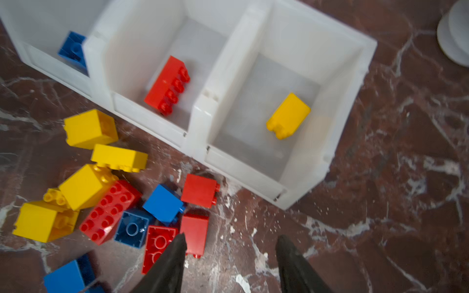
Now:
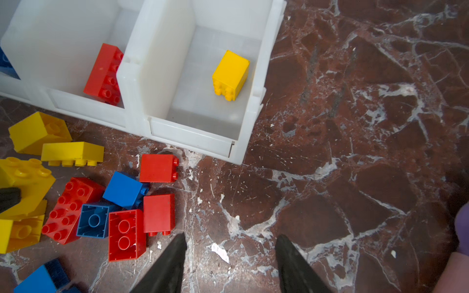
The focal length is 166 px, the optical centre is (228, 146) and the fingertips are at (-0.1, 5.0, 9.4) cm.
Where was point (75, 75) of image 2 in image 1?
[133, 77]
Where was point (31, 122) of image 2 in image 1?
[87, 118]
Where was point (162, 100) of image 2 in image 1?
[218, 126]
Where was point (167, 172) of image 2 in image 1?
[209, 197]
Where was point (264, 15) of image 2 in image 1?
[336, 66]
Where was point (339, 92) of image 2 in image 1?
[386, 154]
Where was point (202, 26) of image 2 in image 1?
[265, 56]
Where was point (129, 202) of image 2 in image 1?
[167, 218]
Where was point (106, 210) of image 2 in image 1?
[145, 222]
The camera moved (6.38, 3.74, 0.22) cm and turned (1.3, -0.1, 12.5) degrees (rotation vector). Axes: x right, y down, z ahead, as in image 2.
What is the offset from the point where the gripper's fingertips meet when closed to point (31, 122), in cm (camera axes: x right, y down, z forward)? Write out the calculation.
In image 1: (87, 118)
Lens distortion: small
Without the rotation = (87, 118) rotated by (-1.3, 0.1, -12.5) degrees = (85, 153)
Parallax in x = 85 − 31 = 54 px
Pixels from centre = 85 − 228 = -143 px
Depth = (focal length × move right − pixels from centre × move ahead) / parallax = (166 × 6.38 − (-143) × 0.22) / 54 = (1059.08 − (-31.46)) / 54 = 1090.54 / 54 = 20.2 cm
Right of the camera = (x − centre x) × depth / focal length = (31 − 228) × 20.2 / 166 = -24.0 cm
Down from the camera = (y − centre y) × depth / focal length = (122 − 146) × 20.2 / 166 = -2.9 cm
From the fingertips = (right, down, depth) − fingertips = (-24.0, -2.9, 20.2) − (-0.1, 5.0, 9.4) = (-23.9, -7.9, 10.8) cm
Between the fingers? no
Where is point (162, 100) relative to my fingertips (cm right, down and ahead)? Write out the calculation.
In image 1: (218, 126)
Lens distortion: small
Without the rotation = (218, 126) rotated by (-1.3, 0.1, -12.5) degrees = (215, 132)
Parallax in x = 215 − 162 = 53 px
Pixels from centre = 215 − 228 = -13 px
Depth = (focal length × move right − pixels from centre × move ahead) / parallax = (166 × 6.38 − (-13) × 0.22) / 53 = (1059.08 − (-2.86)) / 53 = 1061.94 / 53 = 20.0 cm
Right of the camera ≈ -7.9 cm
Down from the camera ≈ -5.3 cm
From the fingertips = (right, down, depth) − fingertips = (-7.9, -5.3, 20.0) − (-0.1, 5.0, 9.4) = (-7.8, -10.3, 10.6) cm
Between the fingers? no
